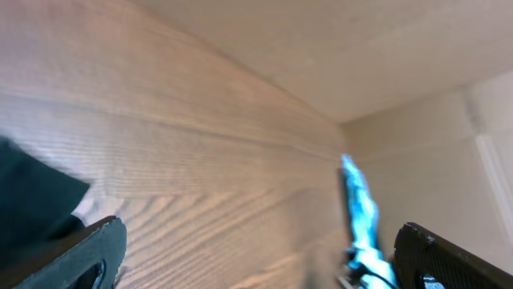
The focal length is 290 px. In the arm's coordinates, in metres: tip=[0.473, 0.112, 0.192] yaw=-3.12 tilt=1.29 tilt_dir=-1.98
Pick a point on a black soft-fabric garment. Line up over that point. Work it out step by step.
Black soft-fabric garment: pixel (31, 196)
Spot straight below the gripper: (12, 275)
Offset right in the picture ≈ -0.012 m (as if seen from straight overhead; perspective puts the point's pixel right of the landing spot)
Offset up in the picture ≈ 0.051 m
Picture right, in the arm's axes = (cos(yaw), sin(yaw)) = (cos(-3.12), sin(-3.12)) = (-1.000, -0.022)
Picture up, in the arm's axes = (-sin(yaw), cos(yaw)) = (0.022, -1.000)
Move = offset right * picture right + offset up * picture up = -0.012 * (-1.000, -0.022) + 0.051 * (0.022, -1.000) = (0.013, -0.051) m
New position = tip + move = (0.473, 0.112) + (0.013, -0.051) = (0.486, 0.061) m
Distance to move = sqrt(0.013^2 + (-0.051)^2) = 0.053 m
Lined up before the move (within 0.02 m)? 0.053 >= 0.02, so no
